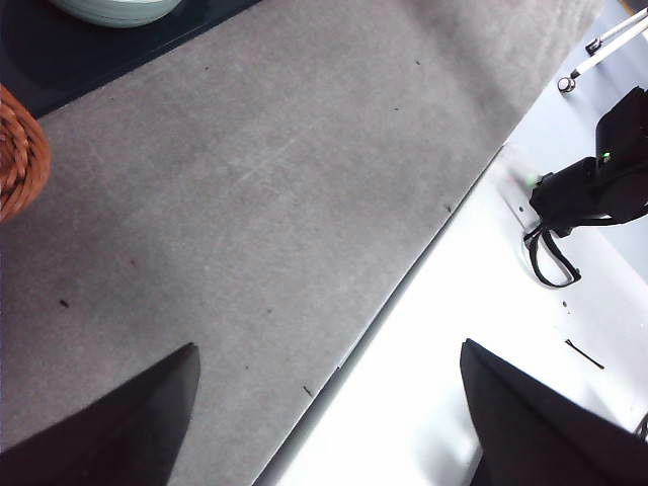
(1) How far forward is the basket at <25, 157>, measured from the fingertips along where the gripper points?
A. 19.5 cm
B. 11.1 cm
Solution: B.
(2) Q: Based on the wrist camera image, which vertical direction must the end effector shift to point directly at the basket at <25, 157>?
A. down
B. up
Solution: B.
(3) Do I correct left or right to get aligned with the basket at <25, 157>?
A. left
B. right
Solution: A.
